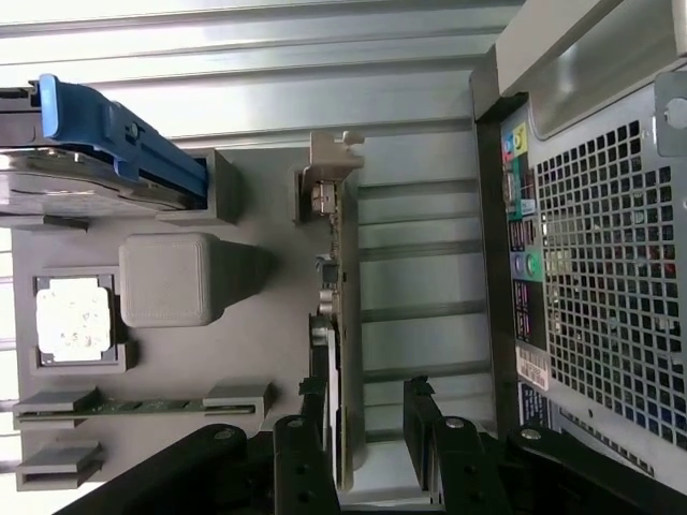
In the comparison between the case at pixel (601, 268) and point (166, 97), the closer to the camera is the case at pixel (601, 268).
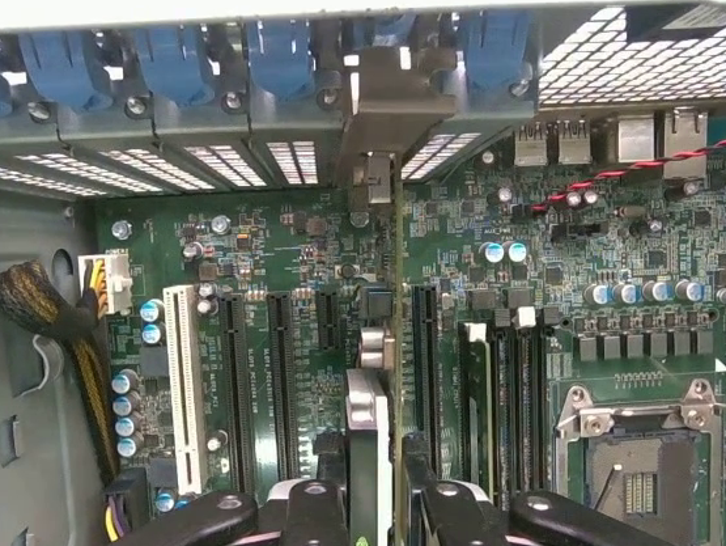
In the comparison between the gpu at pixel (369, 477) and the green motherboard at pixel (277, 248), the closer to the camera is the gpu.
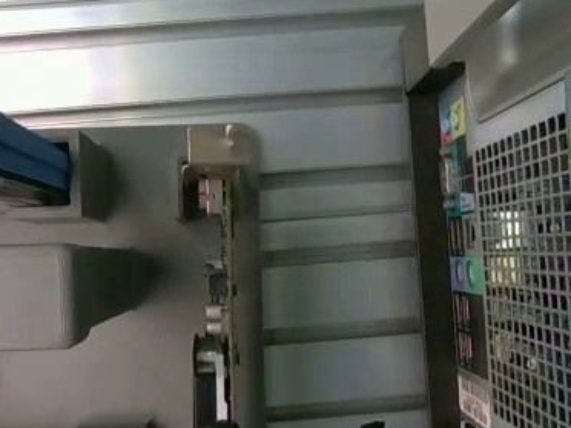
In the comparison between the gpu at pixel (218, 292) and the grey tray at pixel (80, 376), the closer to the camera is the gpu.
